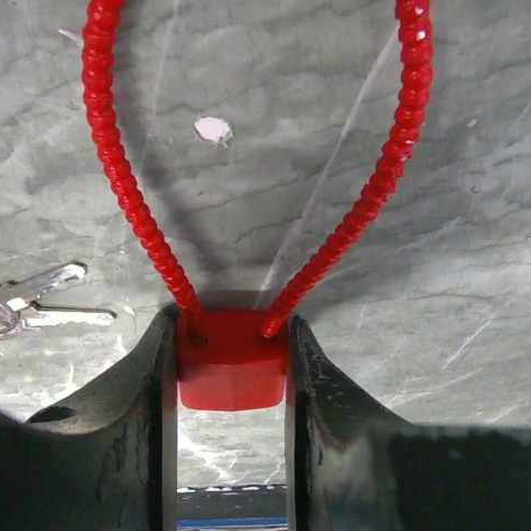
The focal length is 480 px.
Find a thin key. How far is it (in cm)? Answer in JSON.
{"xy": [39, 315], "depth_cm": 14.8}
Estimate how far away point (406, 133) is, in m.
0.096
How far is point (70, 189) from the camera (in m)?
0.112
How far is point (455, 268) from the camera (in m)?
0.135
